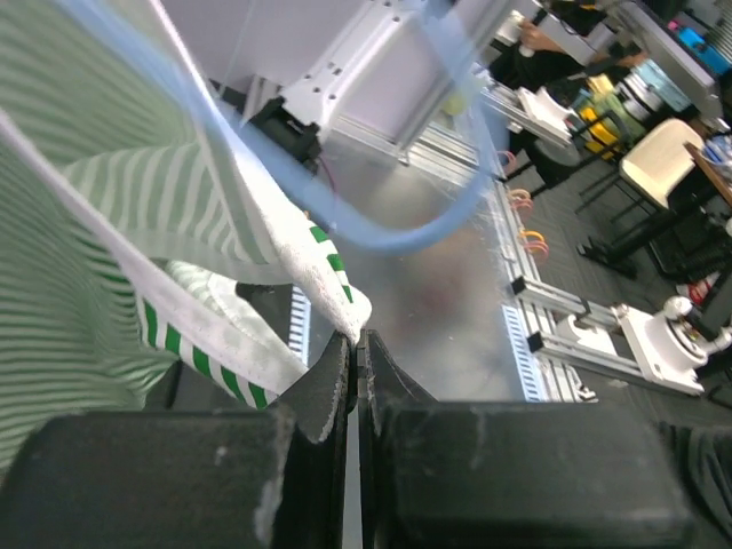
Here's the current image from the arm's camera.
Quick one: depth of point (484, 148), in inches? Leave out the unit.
42.9
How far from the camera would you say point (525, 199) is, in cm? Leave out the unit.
101.0
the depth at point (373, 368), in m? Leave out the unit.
0.102
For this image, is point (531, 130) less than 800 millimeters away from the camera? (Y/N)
N.
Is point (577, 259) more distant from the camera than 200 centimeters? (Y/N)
Y.
